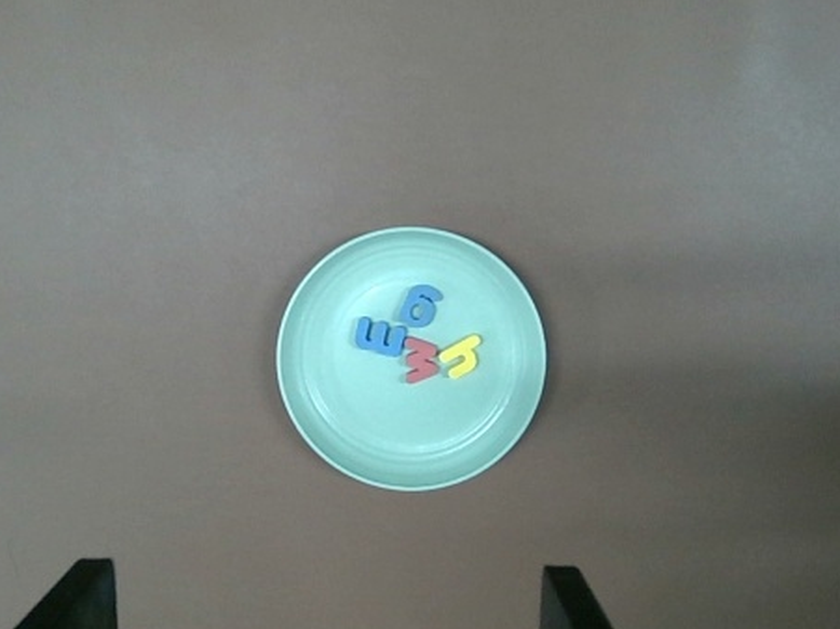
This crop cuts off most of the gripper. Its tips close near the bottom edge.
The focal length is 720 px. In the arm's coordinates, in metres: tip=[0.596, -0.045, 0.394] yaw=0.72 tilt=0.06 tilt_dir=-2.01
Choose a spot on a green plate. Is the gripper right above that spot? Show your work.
Green plate: at (332, 414)
Where the gripper would land: (391, 352)
Error right in the image ~ -0.049 m
Error up in the image ~ -0.049 m
Image right, in the arm's axes = (cos(yaw), sin(yaw)) = (cos(0.72), sin(0.72)) = (0.752, 0.659)
Image up, in the arm's axes = (-sin(yaw), cos(yaw)) = (-0.659, 0.752)
Move = error right * image right + error up * image up = -0.049 * (0.752, 0.659) + (-0.049) * (-0.659, 0.752) = (-0.005, -0.069) m
New position = tip + move = (0.596, -0.045) + (-0.005, -0.069) = (0.591, -0.114) m
Distance to move = sqrt((-0.005)**2 + (-0.069)**2) = 0.069 m
Lined up (within 0.02 m)? 0.069 >= 0.02, so no
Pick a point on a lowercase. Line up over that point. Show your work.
Lowercase: at (416, 347)
Where the gripper would land: (391, 352)
Error right in the image ~ 0.018 m
Error up in the image ~ 0.003 m
Image right, in the arm's axes = (cos(yaw), sin(yaw)) = (cos(0.72), sin(0.72)) = (0.752, 0.659)
Image up, in the arm's axes = (-sin(yaw), cos(yaw)) = (-0.659, 0.752)
Move = error right * image right + error up * image up = 0.018 * (0.752, 0.659) + 0.003 * (-0.659, 0.752) = (0.012, 0.014) m
New position = tip + move = (0.596, -0.045) + (0.012, 0.014) = (0.608, -0.031) m
Distance to move = sqrt(0.012**2 + 0.014**2) = 0.018 m
Lined up to begin with (within 0.02 m)? 0.018 < 0.02, so yes
